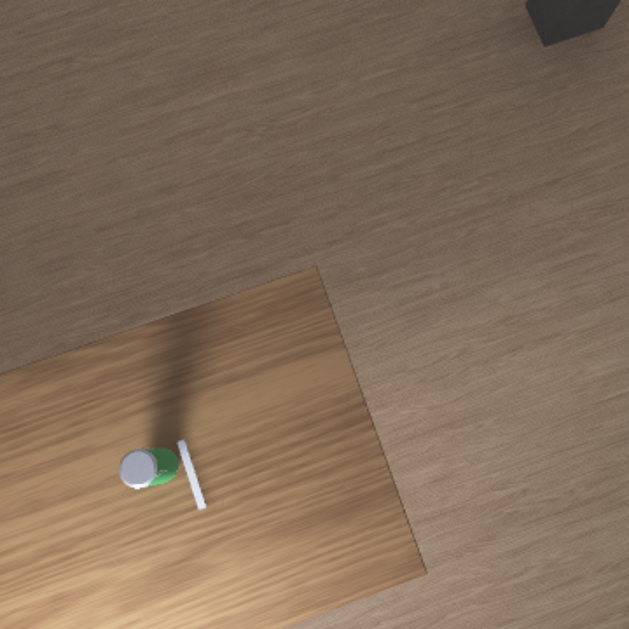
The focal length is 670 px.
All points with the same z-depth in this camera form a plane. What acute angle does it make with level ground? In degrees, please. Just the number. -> 11
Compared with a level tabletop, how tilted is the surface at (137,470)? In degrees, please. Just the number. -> 0
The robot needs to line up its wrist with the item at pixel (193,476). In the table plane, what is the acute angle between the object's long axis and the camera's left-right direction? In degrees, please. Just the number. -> 70
